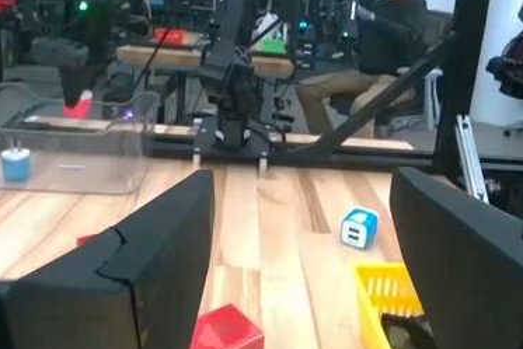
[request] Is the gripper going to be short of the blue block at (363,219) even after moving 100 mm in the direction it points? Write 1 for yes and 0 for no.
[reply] 1
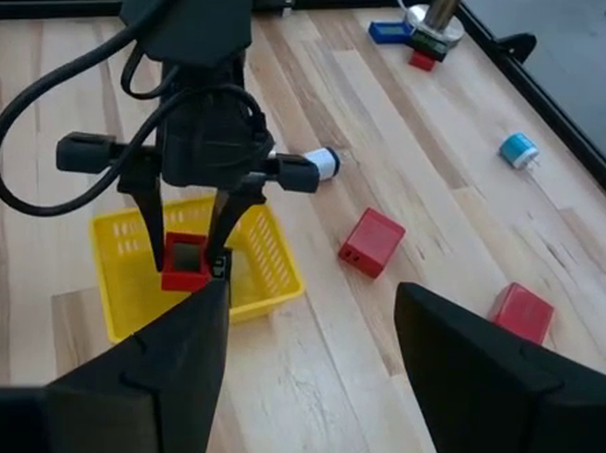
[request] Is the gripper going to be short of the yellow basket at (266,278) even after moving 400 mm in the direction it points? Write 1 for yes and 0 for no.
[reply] 0
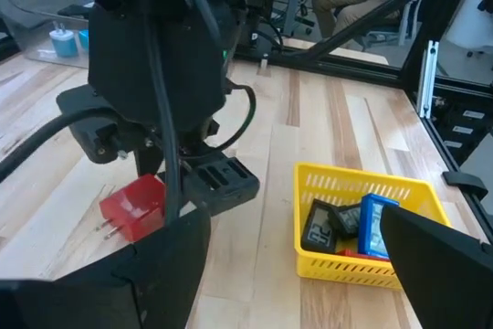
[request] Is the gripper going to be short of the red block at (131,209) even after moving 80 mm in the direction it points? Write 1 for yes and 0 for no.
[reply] 1
